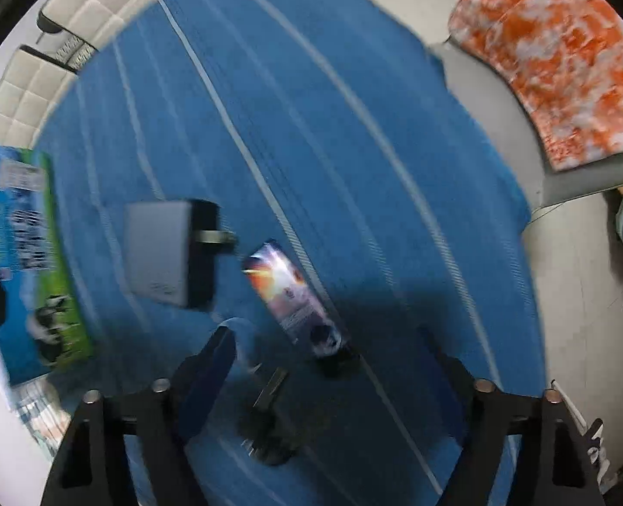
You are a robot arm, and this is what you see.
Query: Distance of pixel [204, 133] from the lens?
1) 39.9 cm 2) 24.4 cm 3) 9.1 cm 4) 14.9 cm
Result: 4
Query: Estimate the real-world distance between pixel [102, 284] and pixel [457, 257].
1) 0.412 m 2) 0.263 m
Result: 2
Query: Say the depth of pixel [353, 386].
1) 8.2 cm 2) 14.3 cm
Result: 2
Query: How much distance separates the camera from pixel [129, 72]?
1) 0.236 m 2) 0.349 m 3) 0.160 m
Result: 3
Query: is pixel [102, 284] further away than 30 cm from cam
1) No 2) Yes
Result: 1
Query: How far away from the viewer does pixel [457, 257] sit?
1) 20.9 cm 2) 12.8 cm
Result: 2
